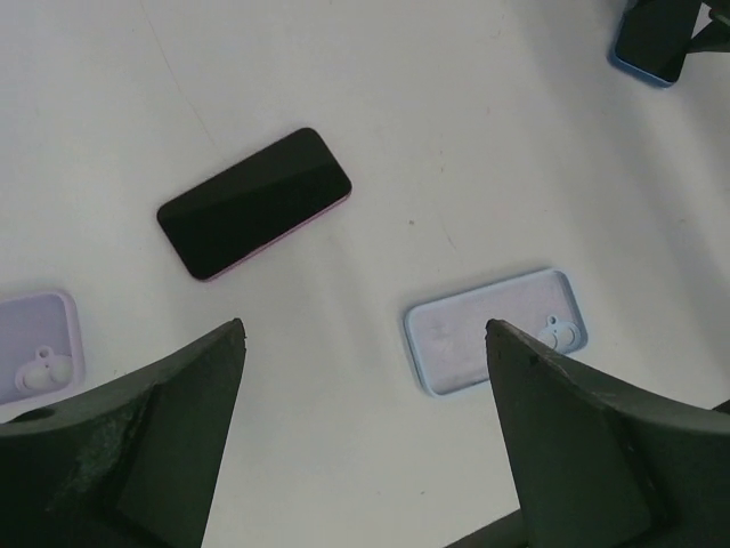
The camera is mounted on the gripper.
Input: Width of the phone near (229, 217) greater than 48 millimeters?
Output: yes
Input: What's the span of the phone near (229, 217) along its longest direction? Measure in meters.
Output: Best guess, 0.146 meters.
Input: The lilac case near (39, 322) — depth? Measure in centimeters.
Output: The depth is 32.2 centimeters.
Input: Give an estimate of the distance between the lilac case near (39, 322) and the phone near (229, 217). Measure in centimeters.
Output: Roughly 15.6 centimeters.
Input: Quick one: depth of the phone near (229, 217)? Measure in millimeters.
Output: 354 millimeters or so.
